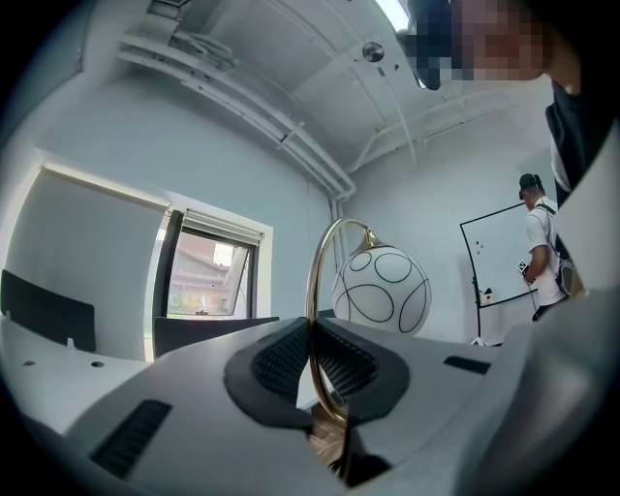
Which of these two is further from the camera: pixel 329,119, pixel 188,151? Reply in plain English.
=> It would be pixel 329,119.
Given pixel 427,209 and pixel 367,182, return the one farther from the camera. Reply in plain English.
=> Pixel 367,182.
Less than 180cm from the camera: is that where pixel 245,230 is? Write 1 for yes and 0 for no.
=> 1
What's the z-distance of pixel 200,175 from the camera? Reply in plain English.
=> Roughly 86cm from the viewpoint.
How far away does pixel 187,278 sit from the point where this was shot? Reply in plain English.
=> Close to 90cm.
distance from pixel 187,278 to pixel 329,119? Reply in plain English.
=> Somewhere around 246cm.
